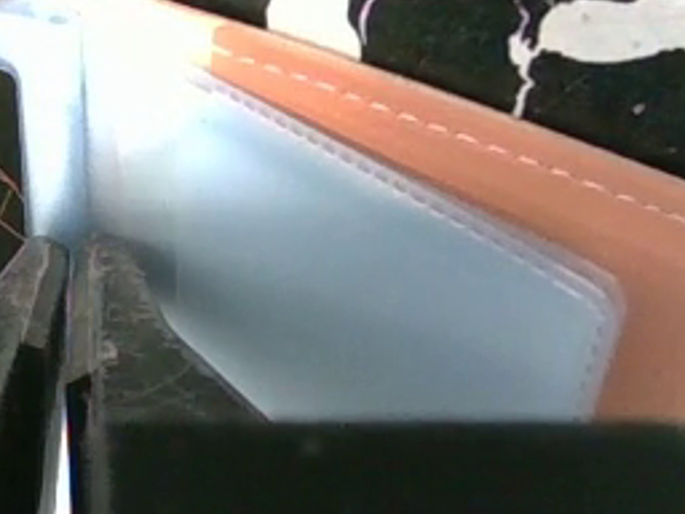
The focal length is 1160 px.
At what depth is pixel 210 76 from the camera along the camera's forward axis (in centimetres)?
12.2

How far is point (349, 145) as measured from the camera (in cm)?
11.6

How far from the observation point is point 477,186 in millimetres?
112

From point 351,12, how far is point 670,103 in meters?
0.030

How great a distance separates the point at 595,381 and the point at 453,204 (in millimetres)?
20

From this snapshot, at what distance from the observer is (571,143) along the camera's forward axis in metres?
0.109

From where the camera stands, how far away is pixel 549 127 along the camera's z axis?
4.36 inches

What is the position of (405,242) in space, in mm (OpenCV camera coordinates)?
(6, -2, 114)

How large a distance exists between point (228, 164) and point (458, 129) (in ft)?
0.085

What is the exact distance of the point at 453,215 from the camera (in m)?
0.111

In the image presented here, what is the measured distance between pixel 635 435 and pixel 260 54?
88 mm

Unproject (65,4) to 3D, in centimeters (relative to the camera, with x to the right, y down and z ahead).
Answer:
(-3.2, -2.9, 12.8)

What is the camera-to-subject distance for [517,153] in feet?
0.361

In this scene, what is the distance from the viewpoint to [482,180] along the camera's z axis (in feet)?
0.366

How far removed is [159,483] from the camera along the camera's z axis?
35 mm

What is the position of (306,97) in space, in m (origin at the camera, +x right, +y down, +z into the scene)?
(-0.004, -0.016, 0.118)
